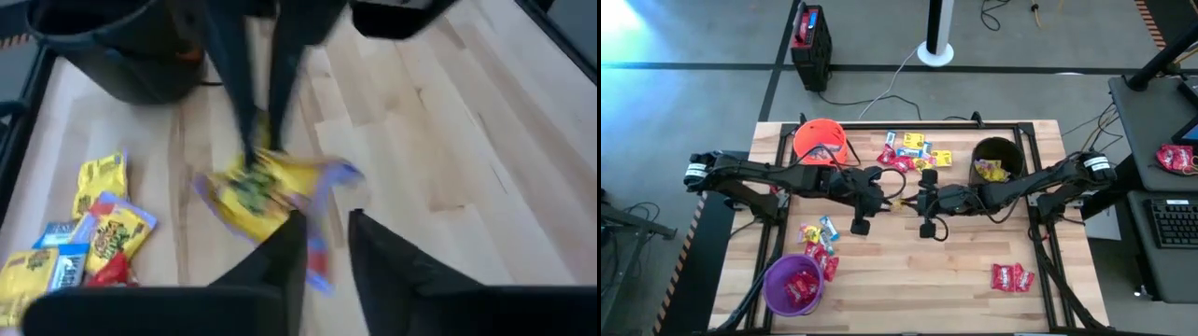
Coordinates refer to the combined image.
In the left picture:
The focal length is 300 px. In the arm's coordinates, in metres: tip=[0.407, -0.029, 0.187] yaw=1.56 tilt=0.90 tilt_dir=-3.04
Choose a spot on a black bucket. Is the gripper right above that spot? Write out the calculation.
Black bucket: pixel (122, 56)
Where the gripper would land: (345, 300)
Error right in the picture ≈ -0.217 m
Error up in the picture ≈ 0.236 m
Picture right, in the arm's axes = (cos(yaw), sin(yaw)) = (cos(1.56), sin(1.56)) = (0.011, 1.000)
Picture up, in the arm's axes = (-sin(yaw), cos(yaw)) = (-1.000, 0.011)
Move = error right × picture right + error up × picture up = -0.217 × (0.011, 1.000) + 0.236 × (-1.000, 0.011) = (-0.238, -0.214) m
Target = tip + move = (0.407, -0.029) + (-0.238, -0.214) = (0.169, -0.243) m
Length of the move = √((-0.238)² + (-0.214)²) = 0.320 m
Lined up (within 0.02 m)? 0.320 ≥ 0.02, so no
